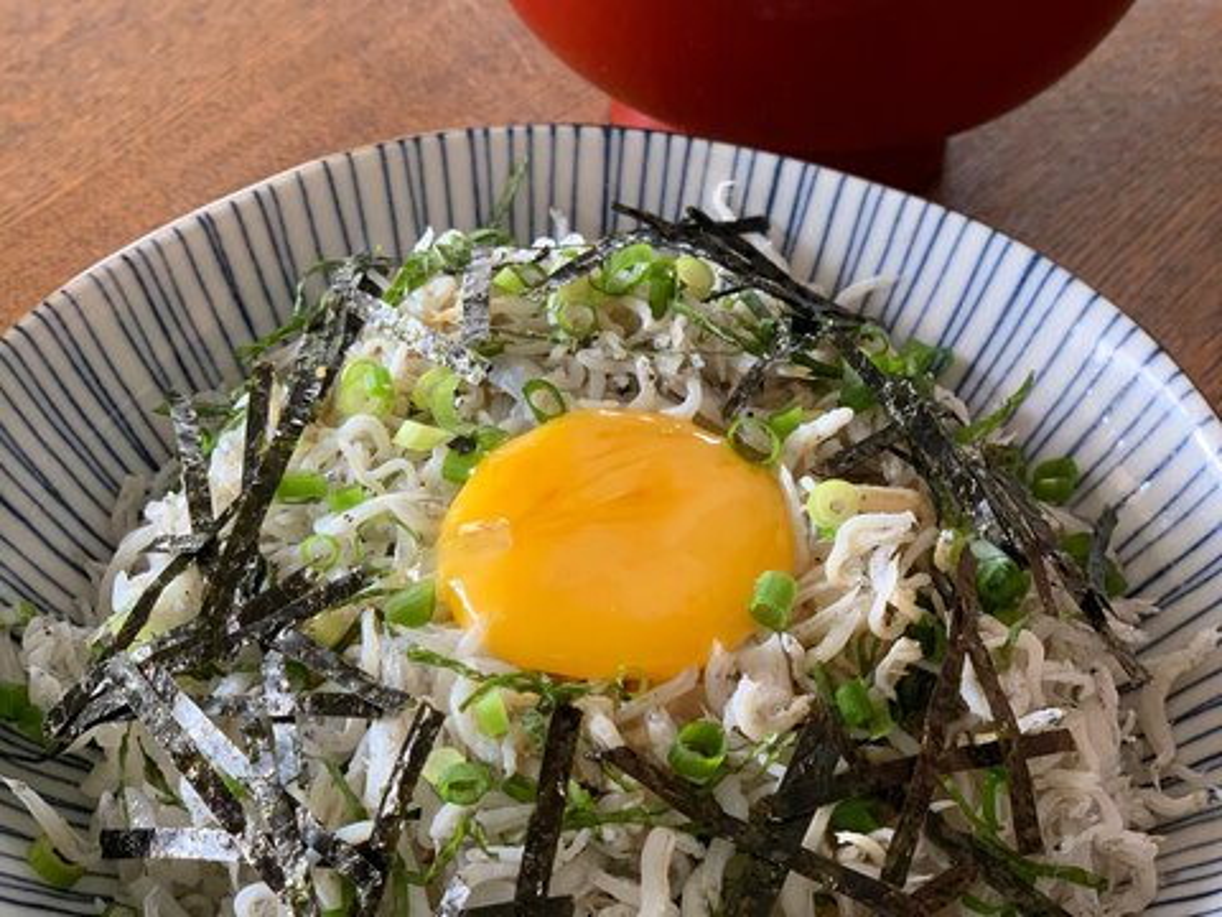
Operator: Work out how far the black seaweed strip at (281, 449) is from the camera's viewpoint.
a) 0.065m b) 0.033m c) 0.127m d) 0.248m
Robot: d
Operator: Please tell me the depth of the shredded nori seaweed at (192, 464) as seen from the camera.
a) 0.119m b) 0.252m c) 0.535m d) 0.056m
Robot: b
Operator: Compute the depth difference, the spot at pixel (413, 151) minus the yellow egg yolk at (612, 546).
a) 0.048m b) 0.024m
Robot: a
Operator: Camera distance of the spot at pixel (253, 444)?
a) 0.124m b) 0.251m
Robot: b
